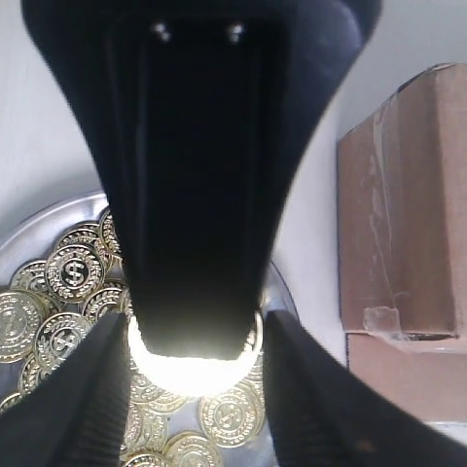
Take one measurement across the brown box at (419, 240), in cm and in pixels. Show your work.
Actual span: about 13.7 cm
Edges: (419, 74), (419, 341)
Apparent span = 341 - 74 = 267 px
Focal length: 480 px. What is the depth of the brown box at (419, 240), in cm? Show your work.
Depth = focal length * actual span / apparent span = 480 * 13.7 / 267 = 24.6 cm
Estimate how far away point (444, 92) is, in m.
0.243
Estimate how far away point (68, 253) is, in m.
0.282
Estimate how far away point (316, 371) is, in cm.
8.7
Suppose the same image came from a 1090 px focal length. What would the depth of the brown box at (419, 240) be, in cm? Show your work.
Depth = focal length * actual span / apparent span = 1090 * 13.7 / 267 = 55.9 cm
